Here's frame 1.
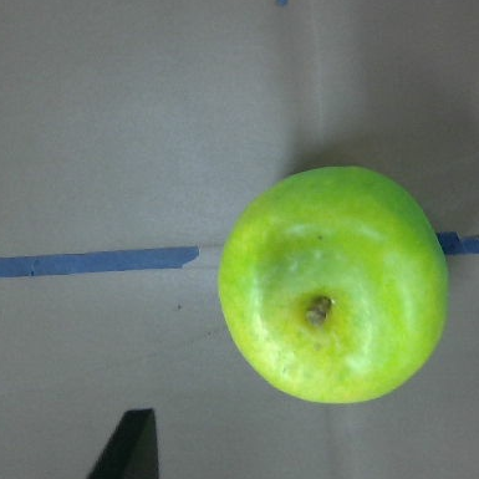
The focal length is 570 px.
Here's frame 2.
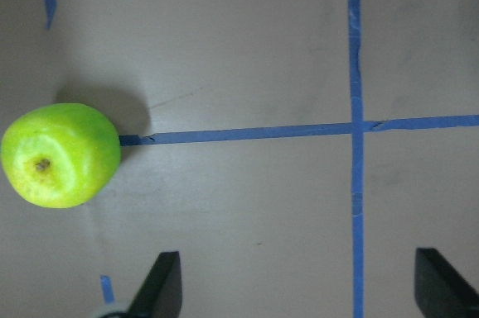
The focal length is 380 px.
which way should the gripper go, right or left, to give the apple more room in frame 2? Right
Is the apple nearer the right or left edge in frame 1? Right
